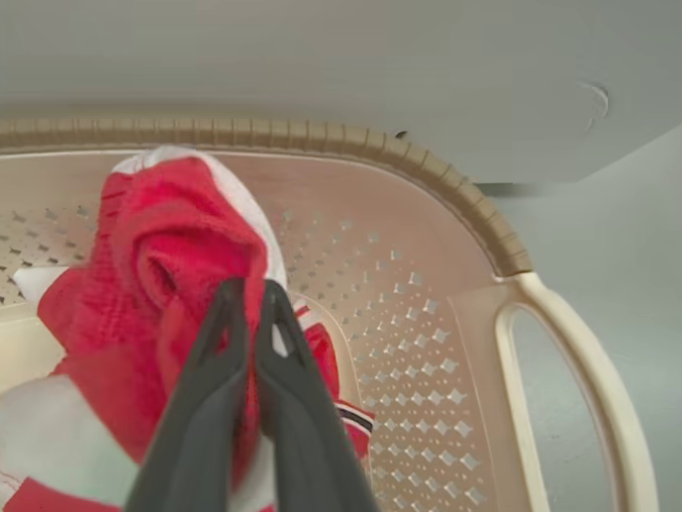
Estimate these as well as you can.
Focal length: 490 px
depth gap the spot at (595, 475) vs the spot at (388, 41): 12.5 cm
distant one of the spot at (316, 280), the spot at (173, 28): The spot at (316, 280)
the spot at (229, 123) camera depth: 15.8 cm
